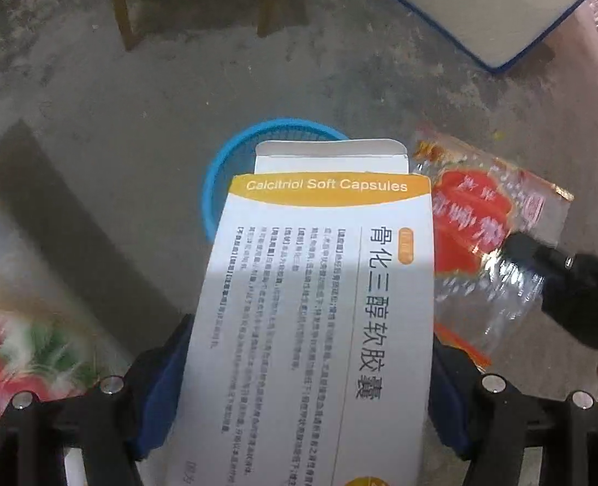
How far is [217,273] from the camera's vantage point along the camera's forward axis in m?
0.110

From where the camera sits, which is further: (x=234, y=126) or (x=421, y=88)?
(x=421, y=88)

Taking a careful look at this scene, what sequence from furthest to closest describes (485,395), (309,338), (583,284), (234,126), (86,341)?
(234,126), (86,341), (583,284), (309,338), (485,395)

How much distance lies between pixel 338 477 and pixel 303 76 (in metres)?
0.810

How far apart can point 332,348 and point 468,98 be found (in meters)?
1.036

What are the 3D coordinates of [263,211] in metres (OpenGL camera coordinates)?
(-0.013, 0.012, -0.121)

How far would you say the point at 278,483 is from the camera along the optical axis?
0.246 feet

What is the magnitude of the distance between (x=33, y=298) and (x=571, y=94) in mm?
1921

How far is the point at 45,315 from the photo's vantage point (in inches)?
5.91

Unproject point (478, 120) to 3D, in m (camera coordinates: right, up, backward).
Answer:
(0.536, 0.364, -0.851)

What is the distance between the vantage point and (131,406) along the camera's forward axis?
71 mm

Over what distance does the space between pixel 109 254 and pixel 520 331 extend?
1.007 m

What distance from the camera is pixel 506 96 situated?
0.923 metres

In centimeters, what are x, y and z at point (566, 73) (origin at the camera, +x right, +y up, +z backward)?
(138.1, 86.8, -115.1)

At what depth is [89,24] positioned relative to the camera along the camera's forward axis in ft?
2.113

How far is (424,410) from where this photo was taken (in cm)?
8.0

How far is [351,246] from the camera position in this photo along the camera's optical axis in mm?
108

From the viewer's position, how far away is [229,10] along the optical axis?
2.424ft

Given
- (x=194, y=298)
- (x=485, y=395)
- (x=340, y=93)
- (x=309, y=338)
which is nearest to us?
(x=485, y=395)

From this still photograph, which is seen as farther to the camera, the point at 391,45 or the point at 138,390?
the point at 391,45

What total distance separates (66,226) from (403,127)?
2.622ft

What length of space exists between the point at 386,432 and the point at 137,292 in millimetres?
585

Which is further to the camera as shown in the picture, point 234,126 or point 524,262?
point 234,126
